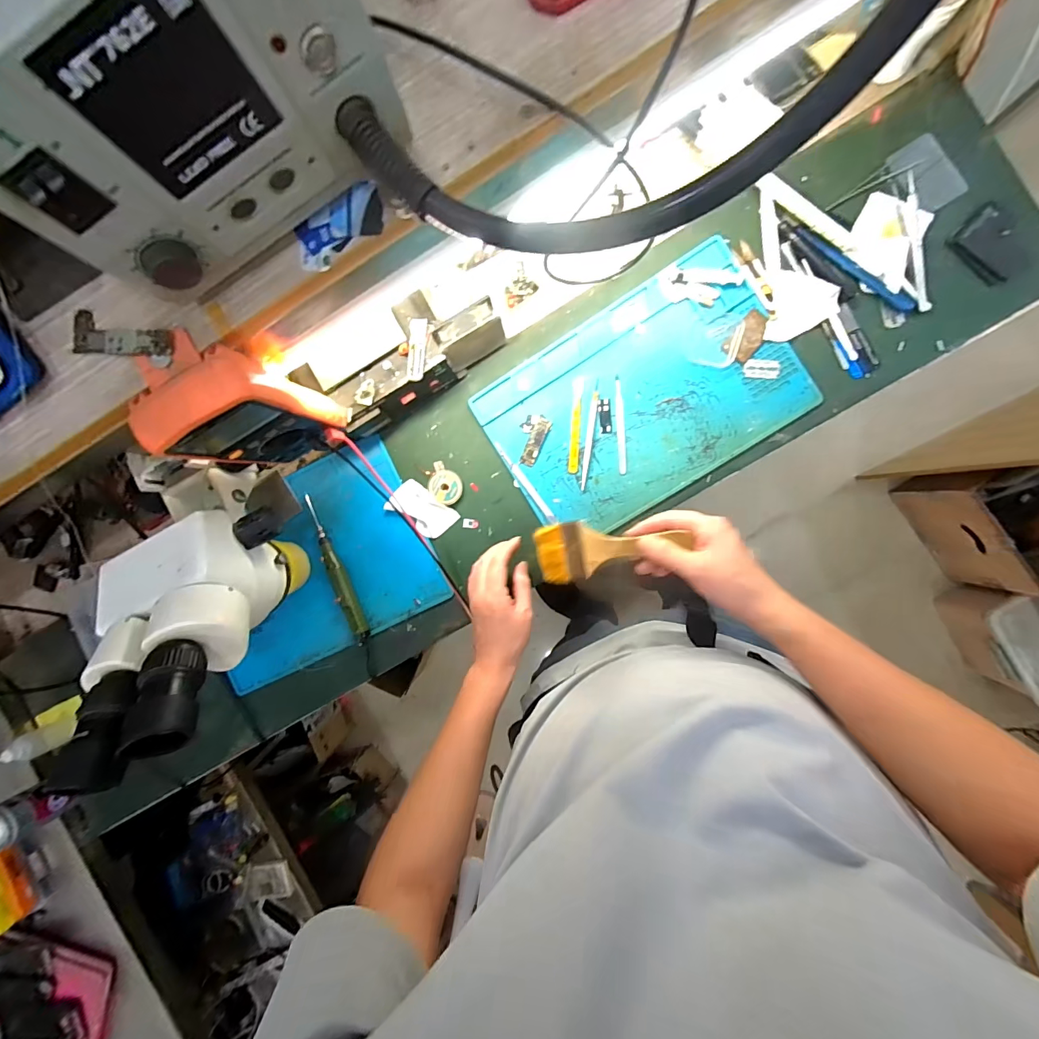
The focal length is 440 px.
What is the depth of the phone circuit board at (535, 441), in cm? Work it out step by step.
Edge pixels: (542, 415), (520, 464)
Real size across the line of sight ≈ 7.0 cm
Size in pixels = √((542 − 520)² + (464 − 415)²) = 54 px
Depth = focal length × real size ÷ size in pixels = 440 × 7.0 ÷ 54 = 57.0 cm
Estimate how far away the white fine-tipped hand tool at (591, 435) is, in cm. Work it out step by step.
Edge pixels: (596, 390), (581, 492)
Real size across the line of sight ≈ 13.3 cm
Size in pixels = √((596 − 581)² + (492 − 390)²) = 103 px
Depth = focal length × real size ÷ size in pixels = 440 × 13.3 ÷ 103 = 56.8 cm
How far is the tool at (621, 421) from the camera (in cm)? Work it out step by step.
Edge pixels: (617, 378), (623, 475)
Real size across the line of sight ≈ 12.6 cm
Size in pixels = √((623 − 617)² + (475 − 378)²) = 97 px
Depth = focal length × real size ÷ size in pixels = 440 × 12.6 ÷ 97 = 57.2 cm
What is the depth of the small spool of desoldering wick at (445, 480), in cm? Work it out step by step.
Edge pixels: (429, 473), (460, 498)
Real size across the line of sight ≈ 5.4 cm
Size in pixels = √((460 − 429)² + (498 − 473)²) = 40 px
Depth = focal length × real size ÷ size in pixels = 440 × 5.4 ÷ 40 = 59.4 cm
